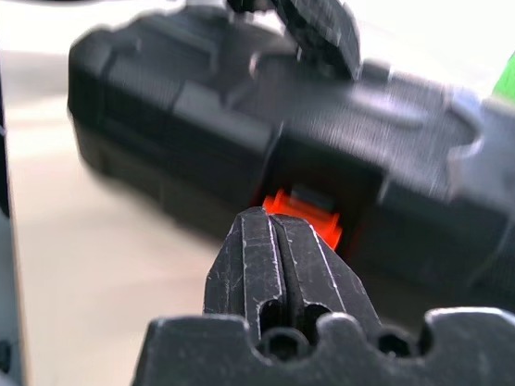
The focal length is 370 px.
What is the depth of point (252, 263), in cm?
6.6
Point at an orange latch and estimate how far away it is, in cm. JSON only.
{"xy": [324, 221], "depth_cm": 12.6}
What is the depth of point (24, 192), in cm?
15.6
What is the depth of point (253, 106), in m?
0.127
